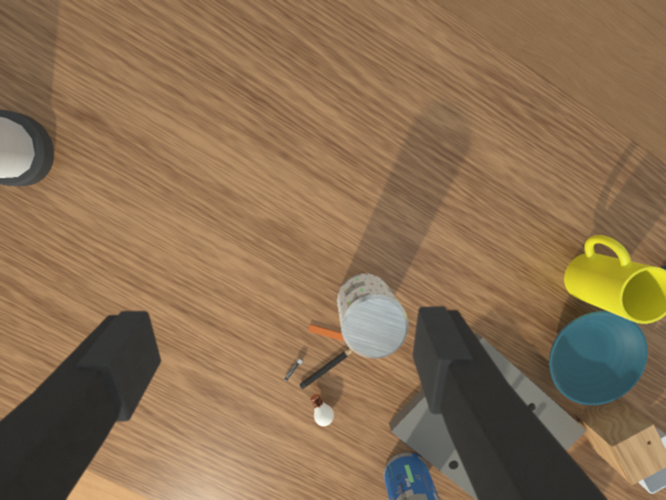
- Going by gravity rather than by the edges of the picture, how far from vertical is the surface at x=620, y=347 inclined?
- 56 degrees.
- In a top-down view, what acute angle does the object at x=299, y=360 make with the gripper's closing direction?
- 54 degrees.
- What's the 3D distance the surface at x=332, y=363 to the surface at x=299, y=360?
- 4.6 cm.
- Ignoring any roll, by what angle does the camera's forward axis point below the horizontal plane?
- 81 degrees.
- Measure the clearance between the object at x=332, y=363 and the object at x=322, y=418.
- 1.5 cm.
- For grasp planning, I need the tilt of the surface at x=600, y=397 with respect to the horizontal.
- 58 degrees.
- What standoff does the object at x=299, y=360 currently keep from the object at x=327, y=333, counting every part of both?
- 4.0 cm.
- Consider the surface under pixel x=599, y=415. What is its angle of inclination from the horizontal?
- 90 degrees.
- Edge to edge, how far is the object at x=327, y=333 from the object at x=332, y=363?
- 0.5 cm.
